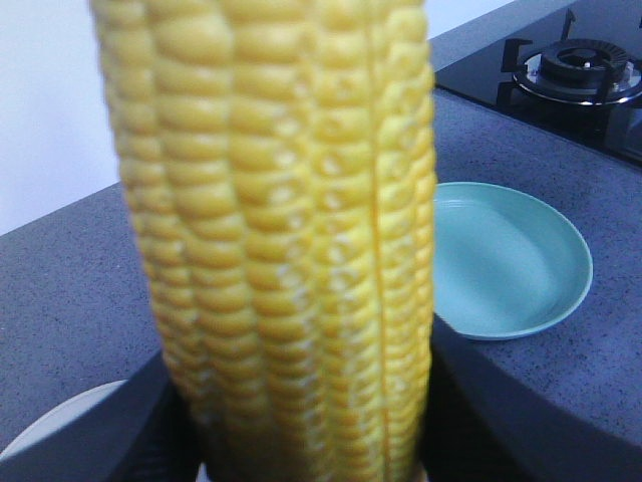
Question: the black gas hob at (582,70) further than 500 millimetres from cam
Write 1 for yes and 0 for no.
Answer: 1

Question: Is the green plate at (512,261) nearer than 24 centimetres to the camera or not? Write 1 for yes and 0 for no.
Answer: 0

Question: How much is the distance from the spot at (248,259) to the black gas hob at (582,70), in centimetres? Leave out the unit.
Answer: 72.8

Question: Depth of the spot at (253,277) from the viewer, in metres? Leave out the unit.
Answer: 0.076

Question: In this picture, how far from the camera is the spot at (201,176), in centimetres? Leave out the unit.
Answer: 7.0

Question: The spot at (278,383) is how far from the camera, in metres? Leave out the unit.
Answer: 0.084

